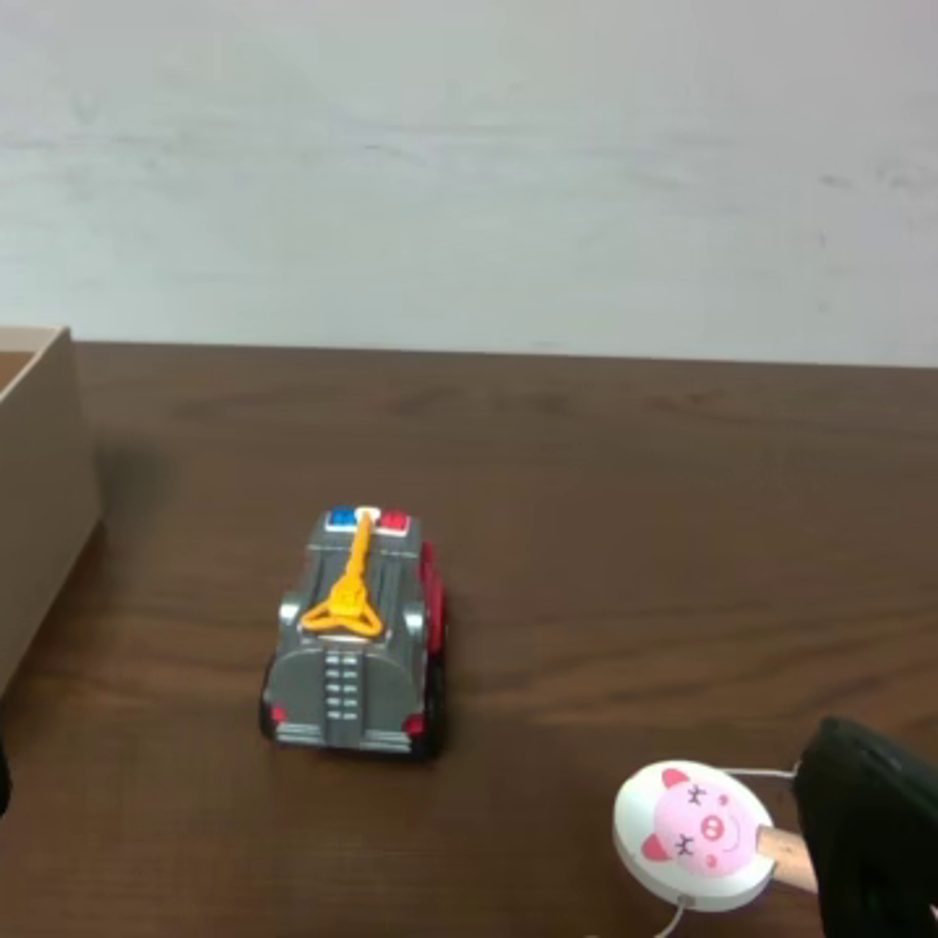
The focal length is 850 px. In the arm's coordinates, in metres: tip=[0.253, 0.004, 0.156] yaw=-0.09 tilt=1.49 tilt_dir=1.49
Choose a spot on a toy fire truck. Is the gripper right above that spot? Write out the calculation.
Toy fire truck: pixel (358, 639)
Going straight down, the gripper lands: below the image
Error right in the image ≈ -0.016 m
Error up in the image ≈ 0.148 m
Image right, in the arm's axes = (cos(yaw), sin(yaw)) = (cos(-0.09), sin(-0.09)) = (0.996, -0.090)
Image up, in the arm's axes = (-sin(yaw), cos(yaw)) = (0.090, 0.996)
Move = error right × image right + error up × image up = -0.016 × (0.996, -0.090) + 0.148 × (0.090, 0.996) = (-0.003, 0.149) m
Target = tip + move = (0.253, 0.004) + (-0.003, 0.149) = (0.250, 0.153) m
Distance to move = √((-0.003)² + 0.149²) = 0.149 m
Lined up (within 0.02 m)? 0.149 ≥ 0.02, so no
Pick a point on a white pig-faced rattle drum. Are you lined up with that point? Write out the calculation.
White pig-faced rattle drum: pixel (694, 829)
Going straight down, the gripper lands: below the image
Error right in the image ≈ 0.088 m
Error up in the image ≈ 0.109 m
Image right, in the arm's axes = (cos(yaw), sin(yaw)) = (cos(-0.09), sin(-0.09)) = (0.996, -0.090)
Image up, in the arm's axes = (-sin(yaw), cos(yaw)) = (0.090, 0.996)
Move = error right × image right + error up × image up = 0.088 × (0.996, -0.090) + 0.109 × (0.090, 0.996) = (0.097, 0.101) m
Target = tip + move = (0.253, 0.004) + (0.097, 0.101) = (0.350, 0.105) m
Distance to move = √(0.097² + 0.101²) = 0.140 m
Lined up (within 0.02 m)? 0.140 ≥ 0.02, so no
